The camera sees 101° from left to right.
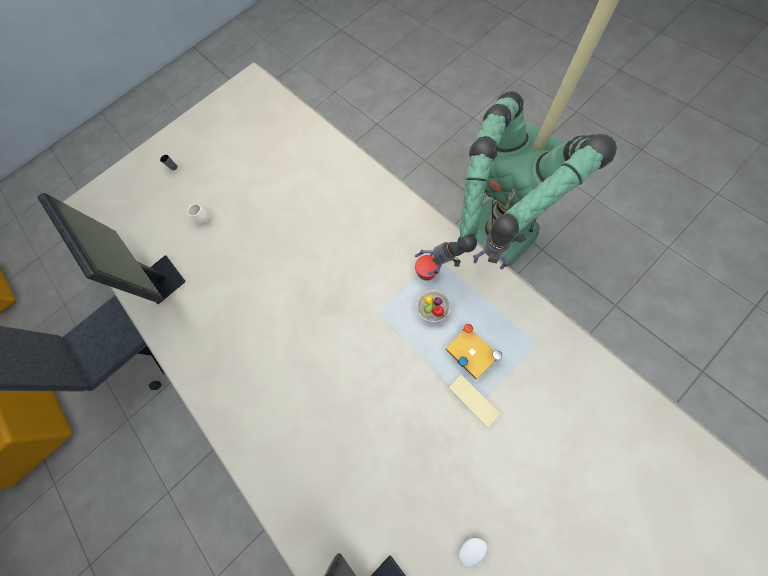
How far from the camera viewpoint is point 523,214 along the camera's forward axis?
956 mm

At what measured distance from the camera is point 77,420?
2.316 metres

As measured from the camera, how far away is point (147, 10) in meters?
3.064

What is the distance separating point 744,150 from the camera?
2.422 metres

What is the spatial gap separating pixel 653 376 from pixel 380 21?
3.972 metres

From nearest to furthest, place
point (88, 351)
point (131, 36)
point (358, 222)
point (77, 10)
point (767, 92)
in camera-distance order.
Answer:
point (358, 222) < point (88, 351) < point (767, 92) < point (77, 10) < point (131, 36)

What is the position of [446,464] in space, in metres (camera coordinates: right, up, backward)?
(0.253, -0.714, -1.290)

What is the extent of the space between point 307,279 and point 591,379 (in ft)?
4.442

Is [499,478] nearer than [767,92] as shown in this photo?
Yes

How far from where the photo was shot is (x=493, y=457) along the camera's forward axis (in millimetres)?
1280

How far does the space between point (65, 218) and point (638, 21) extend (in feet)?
14.889

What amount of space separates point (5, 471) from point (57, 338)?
0.997 m

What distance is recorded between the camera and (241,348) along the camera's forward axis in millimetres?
1538

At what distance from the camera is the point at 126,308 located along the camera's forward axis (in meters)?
1.675

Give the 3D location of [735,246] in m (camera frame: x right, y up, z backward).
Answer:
(2.430, 0.287, -2.204)

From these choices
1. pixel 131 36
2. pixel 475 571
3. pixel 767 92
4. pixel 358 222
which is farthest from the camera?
pixel 131 36

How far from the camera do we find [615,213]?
2374 mm

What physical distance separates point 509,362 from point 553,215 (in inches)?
60.91

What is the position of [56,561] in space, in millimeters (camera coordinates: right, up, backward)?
(-2093, -1748, -2038)

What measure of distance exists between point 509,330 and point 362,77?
9.469ft

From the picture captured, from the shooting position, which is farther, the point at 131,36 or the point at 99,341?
the point at 131,36

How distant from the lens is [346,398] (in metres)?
1.412

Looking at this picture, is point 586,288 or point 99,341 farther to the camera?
point 586,288
